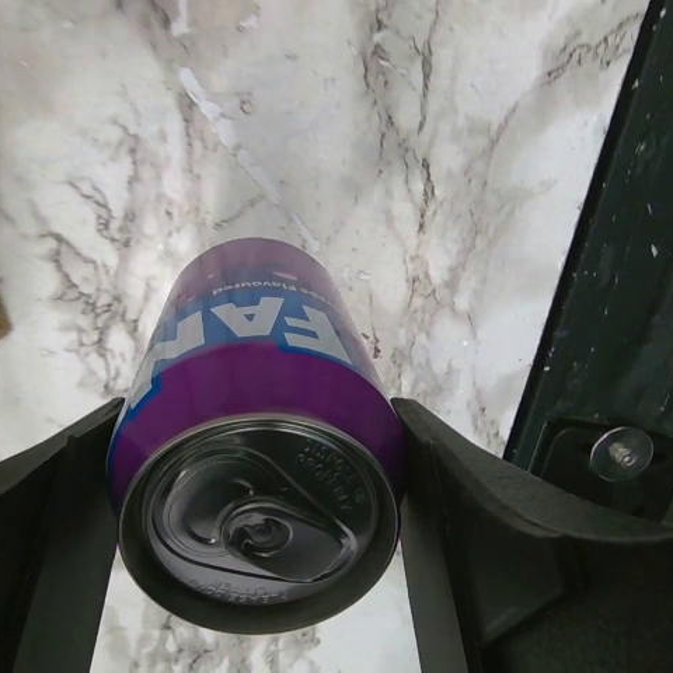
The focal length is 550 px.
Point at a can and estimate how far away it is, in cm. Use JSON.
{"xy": [258, 454], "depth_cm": 9.7}
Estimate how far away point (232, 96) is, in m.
0.219
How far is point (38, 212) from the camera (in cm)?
23.5
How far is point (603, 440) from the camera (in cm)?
27.0
